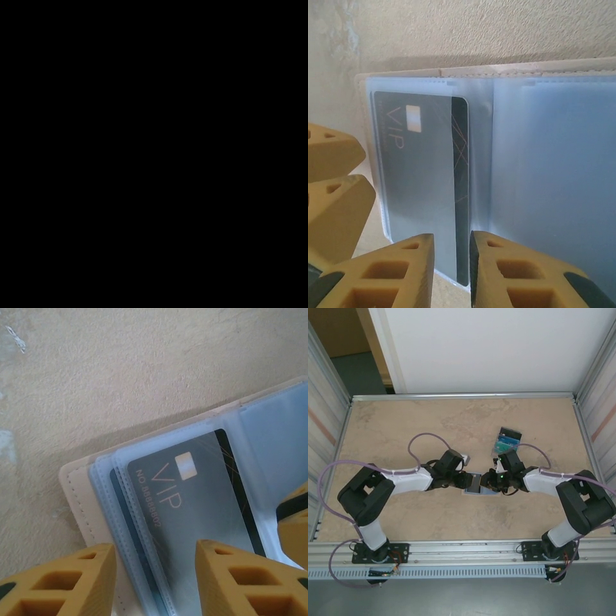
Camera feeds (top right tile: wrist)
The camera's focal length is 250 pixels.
- deeper object, the credit card at pixel (418, 192) vs the surface at (552, 133): the credit card at pixel (418, 192)
- the surface at (479, 92) distance to camera: 9 cm
- the surface at (375, 242) depth: 19 cm
- d(the surface at (567, 20), the credit card at pixel (418, 192)): 9 cm
- line length the surface at (491, 122) to the surface at (397, 207): 8 cm
- measured distance the surface at (552, 133) to the surface at (375, 242): 17 cm
- range to the surface at (589, 96): 7 cm
- deeper object, the surface at (397, 207) vs the surface at (567, 20): the surface at (397, 207)
